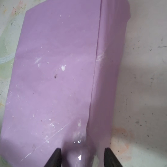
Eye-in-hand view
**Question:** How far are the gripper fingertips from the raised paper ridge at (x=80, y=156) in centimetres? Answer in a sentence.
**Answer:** The raised paper ridge at (x=80, y=156) lies roughly 1.2 cm from the fingertips.

